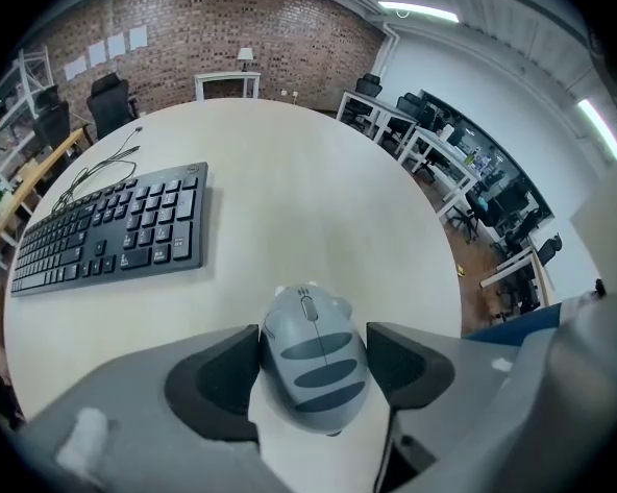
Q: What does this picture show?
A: A gripper is positioned around a gray computer mouse on a pale round table, with a keyboard off to the left.
Q: How far is the point at (x=395, y=133) from me, looking through this camera, in millimetres?
A: 2651 millimetres.
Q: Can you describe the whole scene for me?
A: This is a wide, fisheye view of an office-like room with a brick wall, white desks and dark office chairs. In the foreground, a gripper's two jaws surround a mouse on a light-colored round table, which also holds a keyboard with a cable. Bright tube lights shine from the ceiling on the right.
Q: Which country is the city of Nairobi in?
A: Nairobi is in Kenya.
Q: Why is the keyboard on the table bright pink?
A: It's actually black.
Q: Say whether the point at (x=221, y=118) sits closer to the lens than the mouse at (x=315, y=361) does.
A: no
Q: Work out how far the point at (x=171, y=260) is from the camera's viewpoint. I need it in millimetres.
A: Roughly 105 millimetres.
